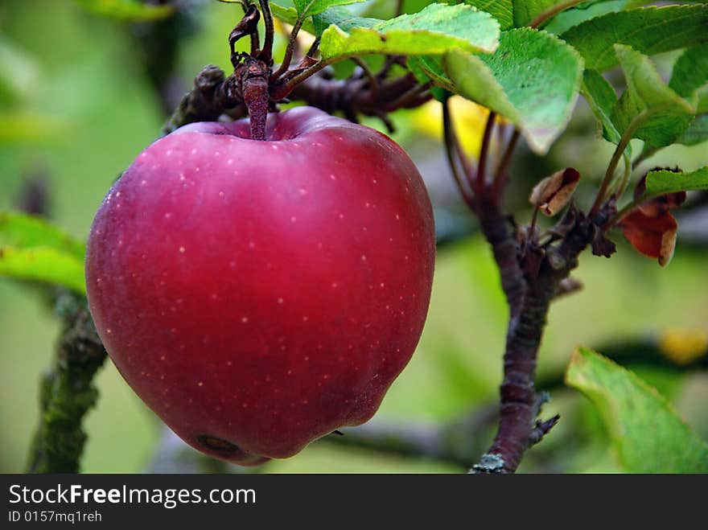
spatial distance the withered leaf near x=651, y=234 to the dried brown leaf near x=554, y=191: 28 millimeters
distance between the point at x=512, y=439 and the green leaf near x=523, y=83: 102 millimeters
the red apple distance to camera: 263 millimeters
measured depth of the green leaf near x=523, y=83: 256 millimeters
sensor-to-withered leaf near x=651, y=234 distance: 311 millimeters
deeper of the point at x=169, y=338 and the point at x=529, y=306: the point at x=529, y=306
